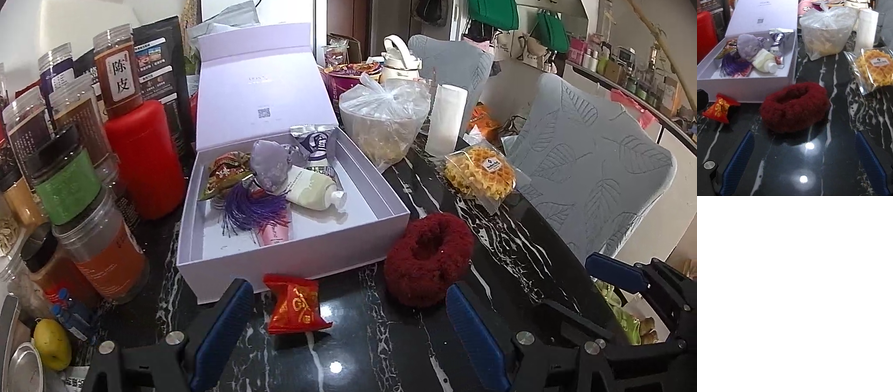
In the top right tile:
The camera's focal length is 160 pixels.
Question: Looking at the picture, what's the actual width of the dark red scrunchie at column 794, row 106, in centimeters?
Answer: Somewhere near 7.3 centimeters.

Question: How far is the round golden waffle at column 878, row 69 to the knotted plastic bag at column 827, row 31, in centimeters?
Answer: 15.4 centimeters

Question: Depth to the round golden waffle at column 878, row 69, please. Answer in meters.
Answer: Roughly 0.288 meters from the viewpoint.

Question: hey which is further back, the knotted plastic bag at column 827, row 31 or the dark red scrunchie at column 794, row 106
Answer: The knotted plastic bag is further.

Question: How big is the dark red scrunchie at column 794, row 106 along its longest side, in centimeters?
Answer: Around 10.5 centimeters, longest side.

